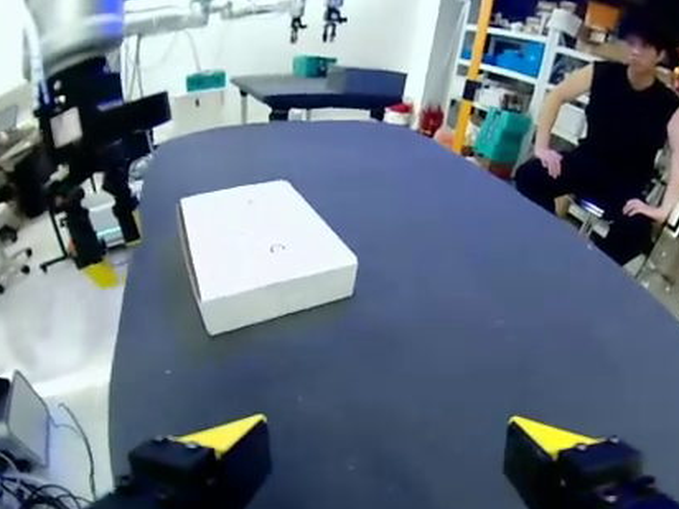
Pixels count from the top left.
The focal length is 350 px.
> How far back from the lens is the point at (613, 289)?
38.4 centimetres
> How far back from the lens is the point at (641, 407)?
21.7 centimetres
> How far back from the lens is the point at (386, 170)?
63.9 centimetres
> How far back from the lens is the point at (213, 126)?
272.9 centimetres
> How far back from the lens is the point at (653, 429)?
19.4 centimetres
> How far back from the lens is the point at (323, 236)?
35.0 centimetres
